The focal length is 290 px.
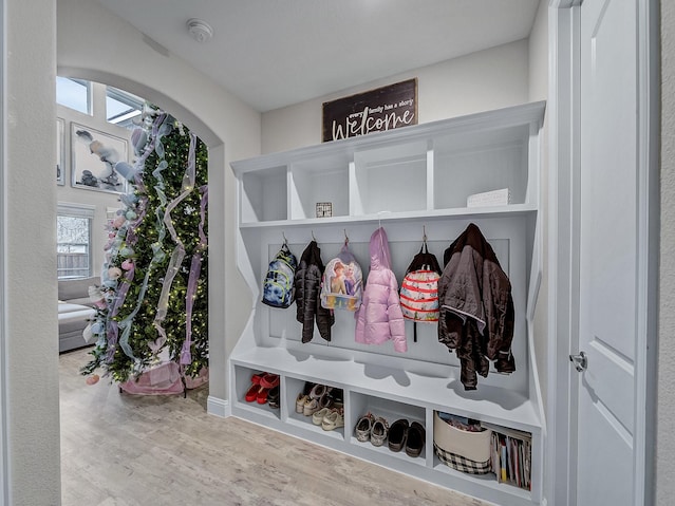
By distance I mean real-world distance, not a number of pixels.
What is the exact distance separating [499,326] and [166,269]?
2343mm

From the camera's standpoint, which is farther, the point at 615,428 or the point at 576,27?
the point at 576,27

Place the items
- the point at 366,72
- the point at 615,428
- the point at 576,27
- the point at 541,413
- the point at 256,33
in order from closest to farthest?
the point at 615,428 < the point at 576,27 < the point at 541,413 < the point at 256,33 < the point at 366,72

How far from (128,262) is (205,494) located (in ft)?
5.27

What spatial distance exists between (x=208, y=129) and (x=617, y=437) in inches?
102

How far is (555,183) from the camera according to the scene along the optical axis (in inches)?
47.3

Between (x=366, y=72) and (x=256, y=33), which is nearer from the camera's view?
(x=256, y=33)

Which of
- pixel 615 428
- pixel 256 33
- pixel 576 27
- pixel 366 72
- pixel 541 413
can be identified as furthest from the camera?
pixel 366 72

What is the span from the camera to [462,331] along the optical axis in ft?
5.09

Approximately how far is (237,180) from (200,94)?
2.02 ft

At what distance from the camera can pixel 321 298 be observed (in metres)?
2.02

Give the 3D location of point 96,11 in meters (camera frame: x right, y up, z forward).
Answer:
(-1.23, 1.24, 1.48)

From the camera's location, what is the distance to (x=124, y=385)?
2.50m

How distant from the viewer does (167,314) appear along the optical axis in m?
2.26

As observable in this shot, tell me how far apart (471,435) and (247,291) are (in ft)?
6.00

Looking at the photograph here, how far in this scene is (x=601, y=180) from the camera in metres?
0.97

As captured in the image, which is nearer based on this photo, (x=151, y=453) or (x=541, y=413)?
(x=541, y=413)

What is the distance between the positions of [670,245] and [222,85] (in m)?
2.52

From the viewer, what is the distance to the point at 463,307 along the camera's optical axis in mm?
1517

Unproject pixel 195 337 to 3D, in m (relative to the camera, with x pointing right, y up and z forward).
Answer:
(-1.18, -0.70, 2.39)

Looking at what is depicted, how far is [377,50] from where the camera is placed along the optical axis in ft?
5.83

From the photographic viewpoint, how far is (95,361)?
213 cm

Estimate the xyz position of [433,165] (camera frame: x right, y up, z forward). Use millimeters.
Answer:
(550, 502, 1655)
